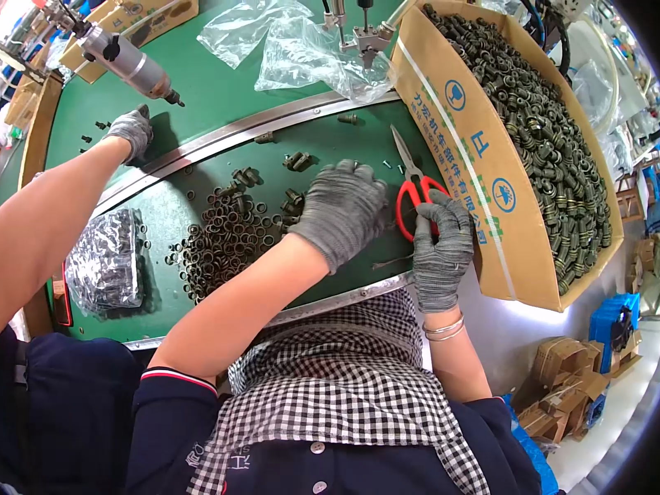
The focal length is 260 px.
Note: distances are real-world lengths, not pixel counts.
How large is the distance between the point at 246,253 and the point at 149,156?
257 millimetres

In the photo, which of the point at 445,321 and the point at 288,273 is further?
the point at 445,321

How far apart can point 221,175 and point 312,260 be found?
0.672 feet

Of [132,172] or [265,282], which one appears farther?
[132,172]

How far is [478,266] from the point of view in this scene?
0.31m

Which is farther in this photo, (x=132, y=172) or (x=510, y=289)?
(x=132, y=172)

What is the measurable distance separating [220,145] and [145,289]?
259 mm

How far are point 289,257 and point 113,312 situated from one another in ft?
1.19

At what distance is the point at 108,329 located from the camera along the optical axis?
1.042 ft

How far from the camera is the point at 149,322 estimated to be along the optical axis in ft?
1.05

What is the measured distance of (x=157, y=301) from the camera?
0.32m

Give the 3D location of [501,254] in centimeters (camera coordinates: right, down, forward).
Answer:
(20.0, 0.9, 24.5)

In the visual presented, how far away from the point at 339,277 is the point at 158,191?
0.32 metres

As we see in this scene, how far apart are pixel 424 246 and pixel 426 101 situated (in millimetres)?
187

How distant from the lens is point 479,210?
266 millimetres

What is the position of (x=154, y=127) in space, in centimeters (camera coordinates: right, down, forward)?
(-31.7, -22.1, 34.6)

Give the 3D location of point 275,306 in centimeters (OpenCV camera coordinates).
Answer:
(-5.4, 6.0, 24.8)

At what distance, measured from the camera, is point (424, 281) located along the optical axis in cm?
28.7

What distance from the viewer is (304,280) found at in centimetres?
24.9

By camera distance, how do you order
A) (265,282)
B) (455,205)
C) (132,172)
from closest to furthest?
(265,282)
(455,205)
(132,172)

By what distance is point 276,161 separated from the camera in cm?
34.3

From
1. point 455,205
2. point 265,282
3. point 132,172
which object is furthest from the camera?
point 132,172

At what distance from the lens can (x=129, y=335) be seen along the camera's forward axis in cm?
32.0
